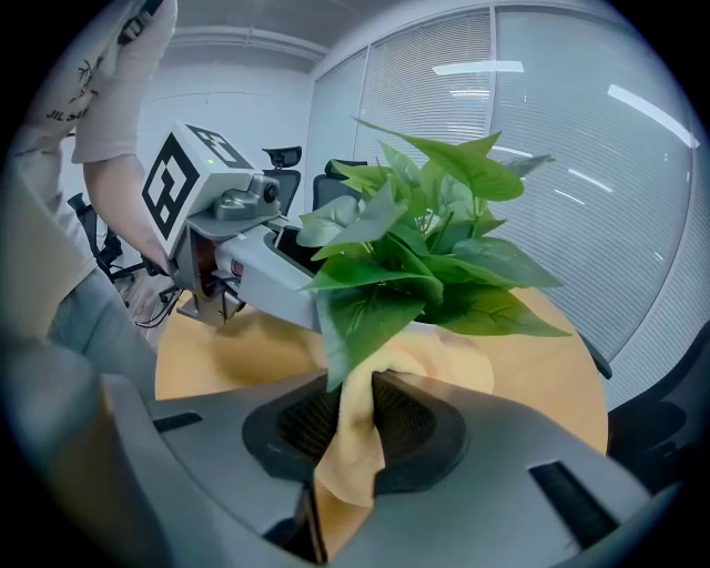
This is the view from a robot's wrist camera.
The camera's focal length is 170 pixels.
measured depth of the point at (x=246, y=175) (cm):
10.7
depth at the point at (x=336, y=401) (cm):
8.7
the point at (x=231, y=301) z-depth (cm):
12.7
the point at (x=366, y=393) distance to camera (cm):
9.0
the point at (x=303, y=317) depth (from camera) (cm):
9.6
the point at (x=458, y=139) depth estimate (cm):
67.4
